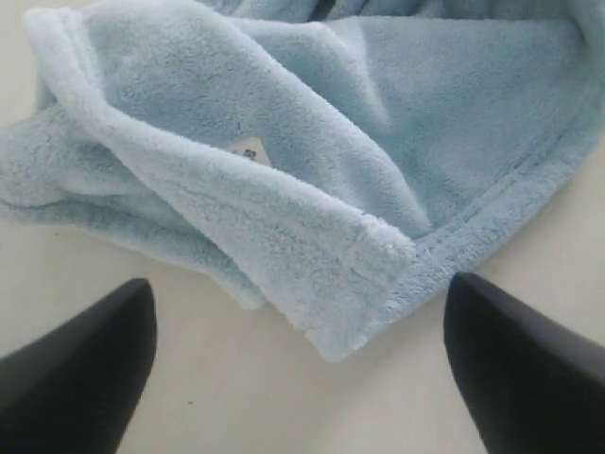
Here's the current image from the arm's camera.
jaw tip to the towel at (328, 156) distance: 117 millimeters
